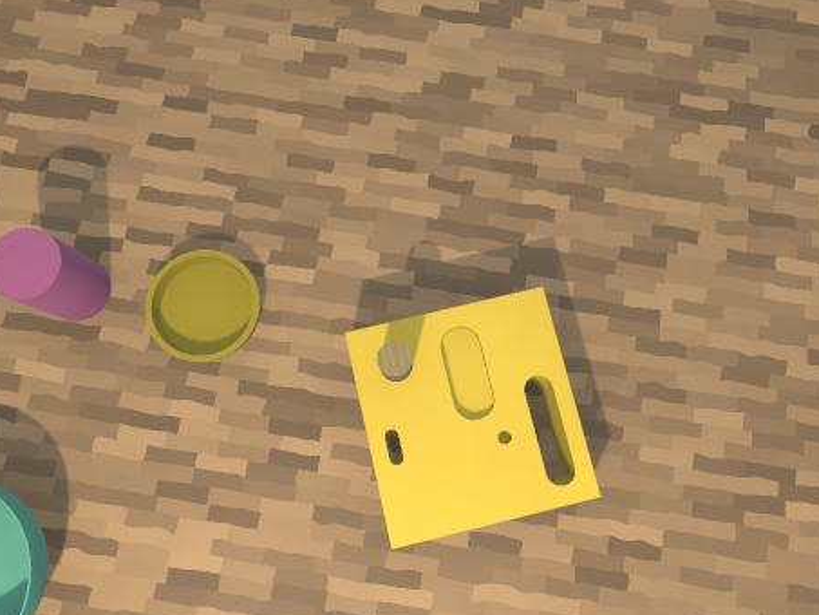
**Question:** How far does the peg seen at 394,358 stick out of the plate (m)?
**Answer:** around 0.030 m

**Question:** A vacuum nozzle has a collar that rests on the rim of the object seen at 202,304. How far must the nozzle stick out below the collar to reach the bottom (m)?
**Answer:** around 0.011 m

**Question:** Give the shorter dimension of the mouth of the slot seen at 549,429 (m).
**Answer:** around 0.015 m

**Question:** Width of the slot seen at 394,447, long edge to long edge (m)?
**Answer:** around 0.007 m

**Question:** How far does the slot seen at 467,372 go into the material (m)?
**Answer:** around 0.005 m

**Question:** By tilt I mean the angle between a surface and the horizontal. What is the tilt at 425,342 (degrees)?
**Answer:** around 0°

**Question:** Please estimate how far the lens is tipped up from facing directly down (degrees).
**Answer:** around 10°

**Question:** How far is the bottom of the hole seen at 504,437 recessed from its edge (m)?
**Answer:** around 0.009 m

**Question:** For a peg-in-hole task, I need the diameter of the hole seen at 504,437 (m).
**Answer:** around 0.007 m

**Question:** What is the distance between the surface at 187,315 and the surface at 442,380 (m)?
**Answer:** around 0.150 m

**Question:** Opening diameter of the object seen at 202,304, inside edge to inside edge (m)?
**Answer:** around 0.056 m

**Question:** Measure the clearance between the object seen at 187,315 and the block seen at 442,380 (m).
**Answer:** around 0.051 m

